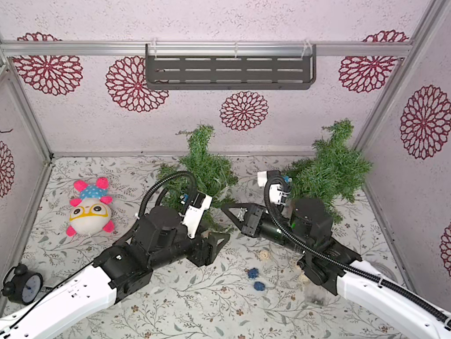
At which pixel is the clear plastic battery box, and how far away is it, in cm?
(314, 295), 89.2 cm
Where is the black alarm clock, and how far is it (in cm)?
(21, 284), 83.8 cm
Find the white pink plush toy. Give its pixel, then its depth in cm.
(90, 213), 97.5 cm
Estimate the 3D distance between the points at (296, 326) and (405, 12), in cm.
89.1
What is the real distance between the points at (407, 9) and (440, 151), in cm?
39.6
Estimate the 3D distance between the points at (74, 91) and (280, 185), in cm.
76.1
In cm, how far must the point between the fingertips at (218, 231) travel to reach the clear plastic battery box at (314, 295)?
37.4
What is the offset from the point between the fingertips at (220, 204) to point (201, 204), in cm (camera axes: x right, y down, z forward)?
-4.8, -0.3, -8.7
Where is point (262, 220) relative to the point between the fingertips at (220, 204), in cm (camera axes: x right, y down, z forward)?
7.9, 2.9, -6.6
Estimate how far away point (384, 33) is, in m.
0.934
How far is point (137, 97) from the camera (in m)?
1.098
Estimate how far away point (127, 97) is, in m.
1.099
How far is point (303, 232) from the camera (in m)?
0.600
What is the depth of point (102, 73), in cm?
102.3
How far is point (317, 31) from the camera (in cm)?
92.8
